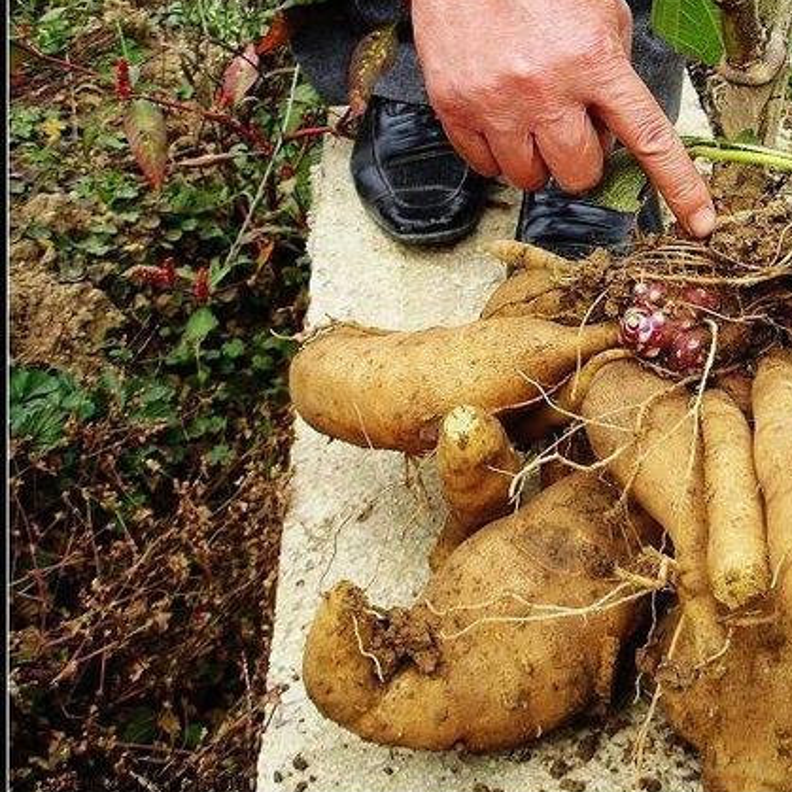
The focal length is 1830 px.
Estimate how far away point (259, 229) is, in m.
1.336
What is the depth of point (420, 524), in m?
1.114
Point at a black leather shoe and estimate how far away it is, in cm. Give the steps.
Pixel: (583, 223)
Edge pixels: (516, 222), (662, 225)
Size in the image = sqrt((662 - 516)**2 + (225 - 222)**2) = 146 px
Actual size ~ 10.0 cm
Distance from the camera = focal length * actual size / size in the image = 1830 * 10.0 / 146 = 125.3 cm
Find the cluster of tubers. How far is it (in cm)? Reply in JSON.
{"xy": [683, 513], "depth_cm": 96.0}
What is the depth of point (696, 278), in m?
1.039
